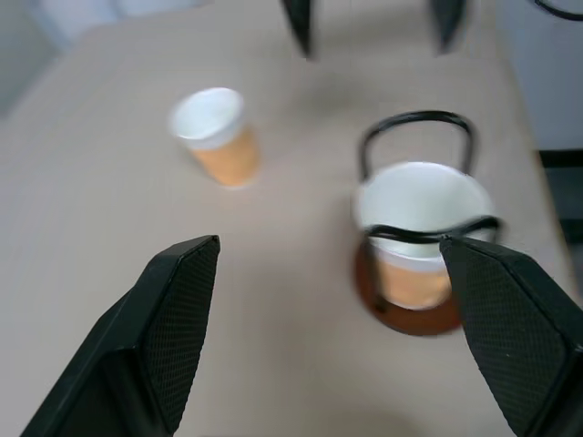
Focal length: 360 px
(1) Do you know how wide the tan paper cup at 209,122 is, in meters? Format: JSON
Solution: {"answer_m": 0.06}
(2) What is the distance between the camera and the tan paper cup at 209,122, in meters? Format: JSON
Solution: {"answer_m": 0.34}
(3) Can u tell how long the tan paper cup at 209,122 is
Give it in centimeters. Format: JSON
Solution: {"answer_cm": 10}
